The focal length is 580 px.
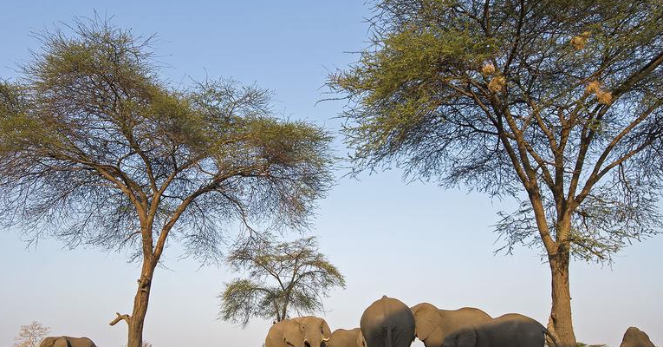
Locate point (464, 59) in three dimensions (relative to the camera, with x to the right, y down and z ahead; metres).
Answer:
(3.23, -2.77, 14.51)

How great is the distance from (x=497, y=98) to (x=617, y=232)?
447 cm

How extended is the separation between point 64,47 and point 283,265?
65.3 feet

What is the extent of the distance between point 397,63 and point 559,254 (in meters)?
6.24

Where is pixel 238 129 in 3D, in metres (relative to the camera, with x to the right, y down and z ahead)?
(-3.13, -1.47, 19.47)

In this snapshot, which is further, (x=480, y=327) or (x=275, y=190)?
(x=275, y=190)

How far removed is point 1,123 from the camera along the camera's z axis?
15.8 meters

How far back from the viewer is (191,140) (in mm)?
17891

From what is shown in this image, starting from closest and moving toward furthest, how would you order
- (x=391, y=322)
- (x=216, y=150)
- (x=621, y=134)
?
(x=391, y=322) → (x=621, y=134) → (x=216, y=150)

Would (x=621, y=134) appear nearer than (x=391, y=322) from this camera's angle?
No

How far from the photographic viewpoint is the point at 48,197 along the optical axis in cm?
1908

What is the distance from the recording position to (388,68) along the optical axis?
14.5 meters

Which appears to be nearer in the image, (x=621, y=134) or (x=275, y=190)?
(x=621, y=134)

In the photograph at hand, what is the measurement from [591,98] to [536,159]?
2.02 metres

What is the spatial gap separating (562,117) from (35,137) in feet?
47.7

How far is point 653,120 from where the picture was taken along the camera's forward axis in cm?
1719

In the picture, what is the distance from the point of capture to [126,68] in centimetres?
1742

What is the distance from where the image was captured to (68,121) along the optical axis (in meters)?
17.5

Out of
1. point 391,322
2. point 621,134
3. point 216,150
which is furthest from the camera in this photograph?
point 216,150

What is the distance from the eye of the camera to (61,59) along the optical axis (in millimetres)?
16682

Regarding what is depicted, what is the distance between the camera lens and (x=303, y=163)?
67.7ft

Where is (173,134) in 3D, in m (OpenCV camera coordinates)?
(-4.85, -1.21, 17.64)

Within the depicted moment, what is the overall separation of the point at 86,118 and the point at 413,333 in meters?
11.8
